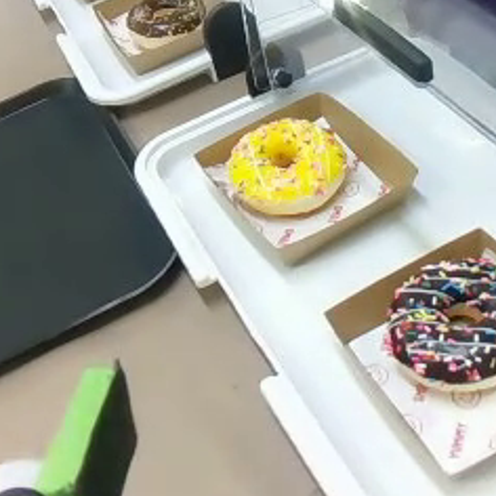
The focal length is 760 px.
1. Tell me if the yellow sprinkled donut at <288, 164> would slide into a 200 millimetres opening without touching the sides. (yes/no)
yes
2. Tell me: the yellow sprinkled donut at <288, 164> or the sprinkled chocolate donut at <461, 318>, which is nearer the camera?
the sprinkled chocolate donut
